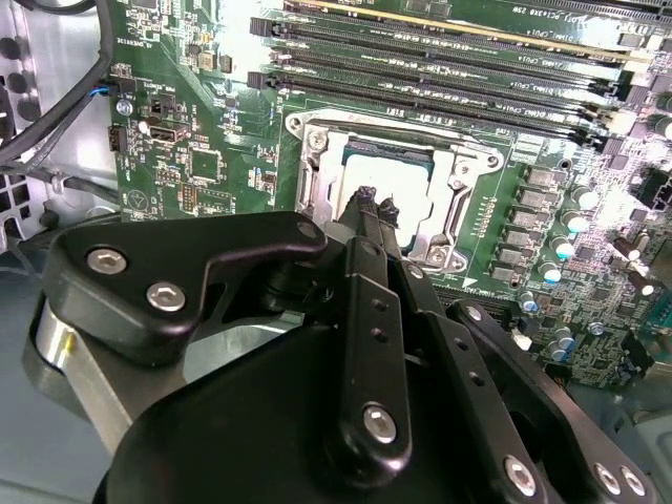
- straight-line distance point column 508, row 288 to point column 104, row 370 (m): 0.202
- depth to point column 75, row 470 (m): 0.163
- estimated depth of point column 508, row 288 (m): 0.222
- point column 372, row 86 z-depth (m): 0.184
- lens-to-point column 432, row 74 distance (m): 0.178
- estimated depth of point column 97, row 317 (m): 0.068
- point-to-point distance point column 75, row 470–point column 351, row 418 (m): 0.159
